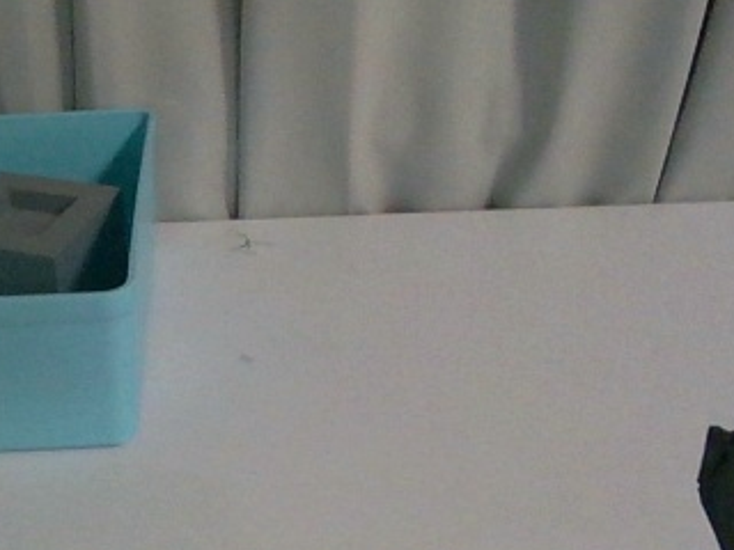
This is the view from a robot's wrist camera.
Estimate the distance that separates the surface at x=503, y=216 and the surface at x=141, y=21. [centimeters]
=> ~31.3 centimeters.
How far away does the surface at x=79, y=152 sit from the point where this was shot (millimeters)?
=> ~614 millimeters.
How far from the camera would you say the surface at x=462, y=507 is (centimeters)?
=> ~46.5 centimeters.
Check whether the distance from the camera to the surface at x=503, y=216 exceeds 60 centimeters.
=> Yes.
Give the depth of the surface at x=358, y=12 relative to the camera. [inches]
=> ~24.2 inches.
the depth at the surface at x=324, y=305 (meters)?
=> ~0.607 meters.
